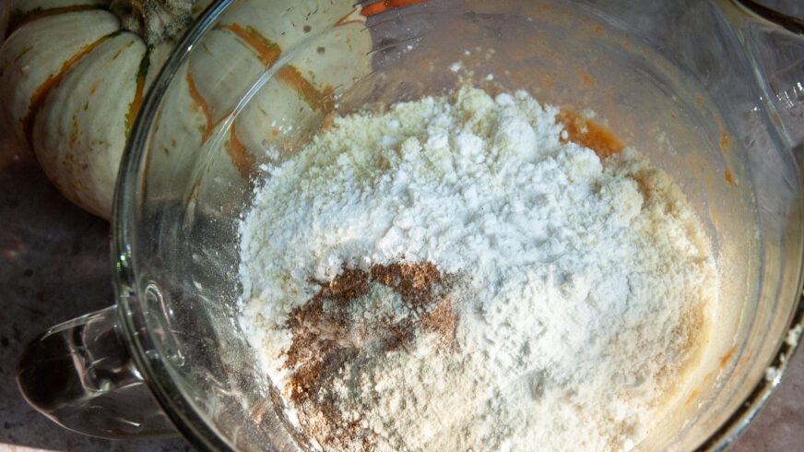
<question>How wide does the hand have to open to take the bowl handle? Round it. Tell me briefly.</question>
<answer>About 3 cm across.</answer>
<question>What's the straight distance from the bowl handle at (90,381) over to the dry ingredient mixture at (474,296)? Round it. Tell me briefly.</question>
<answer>About 13 cm, straight-line.</answer>
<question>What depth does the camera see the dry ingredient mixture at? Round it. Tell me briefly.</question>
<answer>About 40 cm from the camera.</answer>
